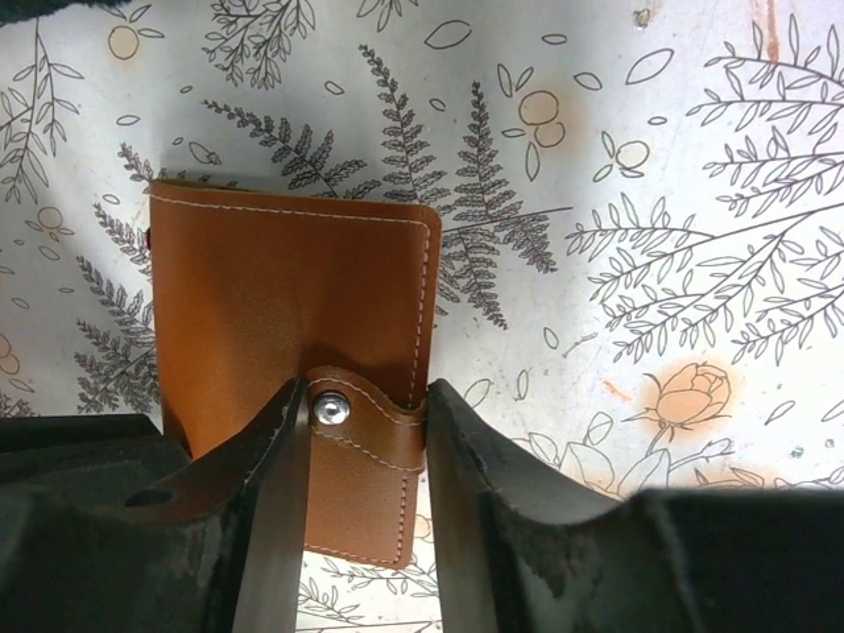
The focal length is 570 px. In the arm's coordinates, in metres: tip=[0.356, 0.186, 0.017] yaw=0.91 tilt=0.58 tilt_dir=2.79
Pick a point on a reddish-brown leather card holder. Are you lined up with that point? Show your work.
Reddish-brown leather card holder: pixel (296, 277)
Going straight down, the gripper lands at: (371, 390)
Gap right in the picture ≈ -0.021 m
Gap up in the picture ≈ 0.030 m
Picture right, in the arm's axes = (cos(yaw), sin(yaw)) = (cos(0.91), sin(0.91)) = (0.614, 0.790)
Picture up, in the arm's axes = (-sin(yaw), cos(yaw)) = (-0.790, 0.614)
Move = gap right × picture right + gap up × picture up = -0.021 × (0.614, 0.790) + 0.030 × (-0.790, 0.614) = (-0.037, 0.002) m
New position = tip + move = (0.356, 0.186) + (-0.037, 0.002) = (0.319, 0.188) m
Length of the move = √((-0.037)² + 0.002²) = 0.037 m
Lined up (within 0.02 m)? 0.037 ≥ 0.02, so no
